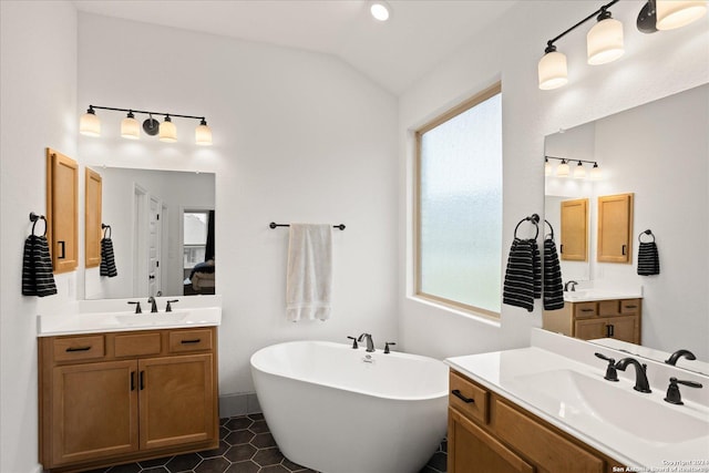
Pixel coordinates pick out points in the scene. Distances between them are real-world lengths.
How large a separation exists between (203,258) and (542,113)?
257cm

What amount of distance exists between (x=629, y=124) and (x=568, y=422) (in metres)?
1.21

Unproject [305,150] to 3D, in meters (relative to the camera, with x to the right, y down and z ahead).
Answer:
(-0.43, -0.75, 3.35)

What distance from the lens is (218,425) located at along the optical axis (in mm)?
2729

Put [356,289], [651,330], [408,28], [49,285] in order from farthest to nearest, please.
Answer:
[356,289] → [408,28] → [49,285] → [651,330]

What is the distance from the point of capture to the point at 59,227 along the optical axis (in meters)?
2.44

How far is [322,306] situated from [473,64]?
85.2 inches

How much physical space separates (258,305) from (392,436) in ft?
5.11

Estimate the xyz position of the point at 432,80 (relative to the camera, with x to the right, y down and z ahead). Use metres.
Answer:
(0.61, -1.22, 3.02)

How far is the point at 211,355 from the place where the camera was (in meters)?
2.61

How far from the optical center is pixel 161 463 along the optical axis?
8.18ft

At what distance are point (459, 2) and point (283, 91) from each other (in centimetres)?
157

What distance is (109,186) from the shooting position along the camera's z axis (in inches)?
115

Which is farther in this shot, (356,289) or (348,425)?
(356,289)

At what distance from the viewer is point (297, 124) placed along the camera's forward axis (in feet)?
10.9

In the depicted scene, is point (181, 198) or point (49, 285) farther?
point (181, 198)

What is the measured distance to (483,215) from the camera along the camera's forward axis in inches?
105

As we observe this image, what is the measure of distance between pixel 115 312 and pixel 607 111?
3297 mm

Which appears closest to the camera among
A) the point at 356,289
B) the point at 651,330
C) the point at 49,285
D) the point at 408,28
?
the point at 651,330

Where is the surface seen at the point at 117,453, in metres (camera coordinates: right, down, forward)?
(-1.48, 1.36, 2.42)

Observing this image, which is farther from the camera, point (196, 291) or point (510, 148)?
point (196, 291)

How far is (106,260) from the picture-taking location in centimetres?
291

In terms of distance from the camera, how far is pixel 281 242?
3.29 m
